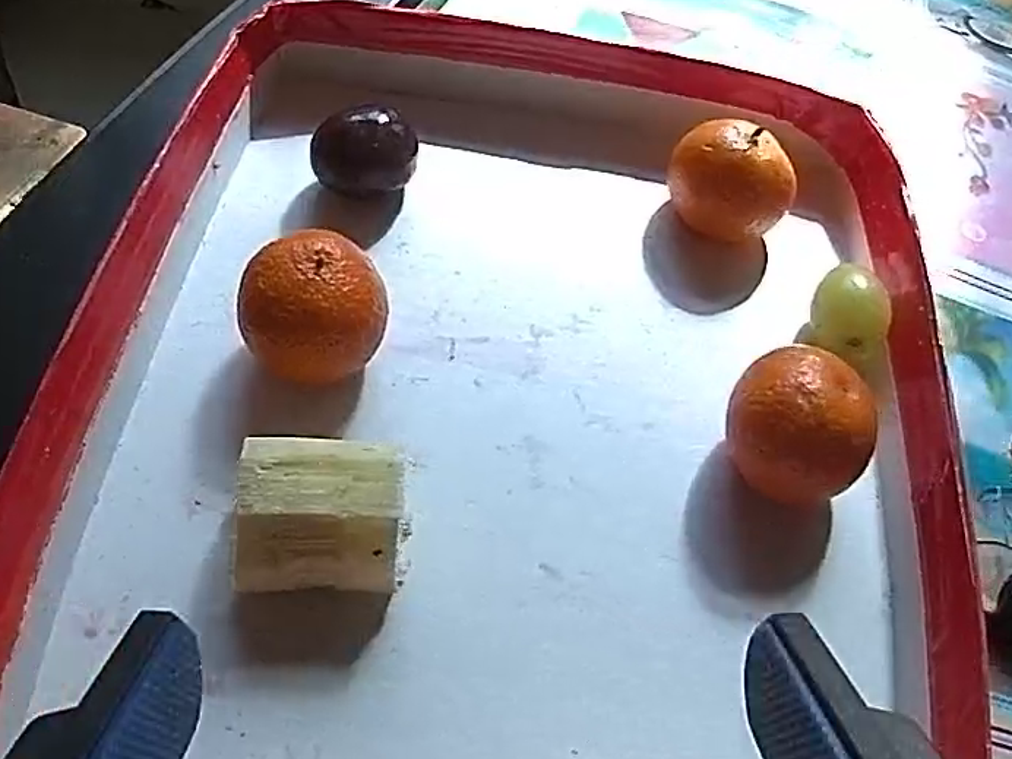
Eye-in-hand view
**Scrolling through this picture from its lower end, which of the green grape at (850, 304) or the dark plum at (363, 146) do you come across first?**
The green grape

**To set a block down between the green grape at (850, 304) and the dark plum at (363, 146) in the image, which side of the green grape at (850, 304) should it go on, left or right?**
Left

**If one person said the green grape at (850, 304) is left of the dark plum at (363, 146) and another said the dark plum at (363, 146) is left of the green grape at (850, 304), which claim would be wrong, the first claim or the second claim?**
The first claim

**Want the red-rimmed tray at (53, 451) farther from the image centre? Push it from which side, left or right?**
Right

**Could the gripper sweep through the whole right half of the photo and hit the part of the red-rimmed tray at (53, 451)?**
No

**Using the usual image convention with the origin at the top-left corner, which has a smaller row index: the dark plum at (363, 146) or the green grape at (850, 304)?**
The dark plum

